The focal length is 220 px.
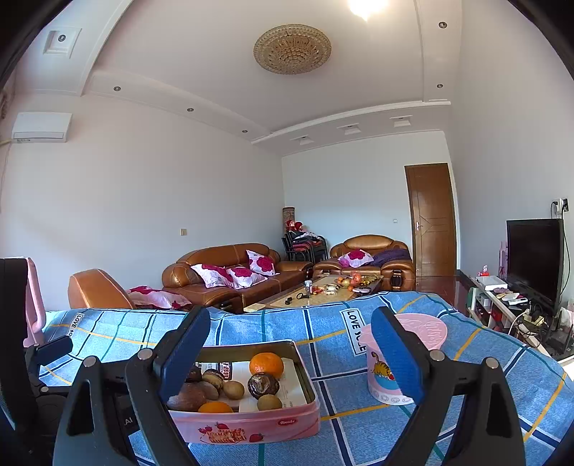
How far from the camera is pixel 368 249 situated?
3.595 m

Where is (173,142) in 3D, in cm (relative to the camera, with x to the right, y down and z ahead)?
(-158.8, -142.5, 247.3)

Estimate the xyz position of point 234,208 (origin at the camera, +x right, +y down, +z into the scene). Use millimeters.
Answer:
(-895, -620, 3481)

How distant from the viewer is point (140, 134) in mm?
2019

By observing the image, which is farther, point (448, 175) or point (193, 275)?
point (448, 175)

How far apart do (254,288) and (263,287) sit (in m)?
0.107

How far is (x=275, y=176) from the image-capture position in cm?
451.8

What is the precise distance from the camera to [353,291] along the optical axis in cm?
174.9

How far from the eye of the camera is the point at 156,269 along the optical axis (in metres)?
2.279

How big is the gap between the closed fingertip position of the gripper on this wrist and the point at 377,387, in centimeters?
17.2

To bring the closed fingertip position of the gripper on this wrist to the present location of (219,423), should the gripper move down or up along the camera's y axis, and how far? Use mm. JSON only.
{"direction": "down", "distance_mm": 125}

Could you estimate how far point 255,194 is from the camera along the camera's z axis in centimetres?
393.9

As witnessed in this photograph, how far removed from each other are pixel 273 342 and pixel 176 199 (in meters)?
2.790

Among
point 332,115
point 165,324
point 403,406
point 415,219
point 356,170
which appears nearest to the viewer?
point 403,406

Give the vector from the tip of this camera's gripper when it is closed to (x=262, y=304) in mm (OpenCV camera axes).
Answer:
(-209, 405, 1501)

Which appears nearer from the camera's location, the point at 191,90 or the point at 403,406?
the point at 403,406

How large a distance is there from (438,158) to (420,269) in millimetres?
2172

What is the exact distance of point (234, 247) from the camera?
3152 mm

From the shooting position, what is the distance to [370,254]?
3.396m

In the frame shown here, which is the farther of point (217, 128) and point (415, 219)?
point (415, 219)

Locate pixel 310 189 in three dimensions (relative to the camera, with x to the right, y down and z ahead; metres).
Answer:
(0.440, -1.203, 4.503)

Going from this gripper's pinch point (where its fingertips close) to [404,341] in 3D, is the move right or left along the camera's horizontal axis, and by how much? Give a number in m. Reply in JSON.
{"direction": "right", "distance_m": 0.050}

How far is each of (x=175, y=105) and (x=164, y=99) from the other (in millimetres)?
228

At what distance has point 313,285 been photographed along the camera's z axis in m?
1.936

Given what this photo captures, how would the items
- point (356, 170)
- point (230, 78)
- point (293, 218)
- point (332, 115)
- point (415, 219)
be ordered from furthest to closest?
point (293, 218) > point (356, 170) > point (415, 219) > point (332, 115) > point (230, 78)

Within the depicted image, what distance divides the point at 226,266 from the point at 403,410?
281.2 cm

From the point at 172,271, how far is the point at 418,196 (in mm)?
4131
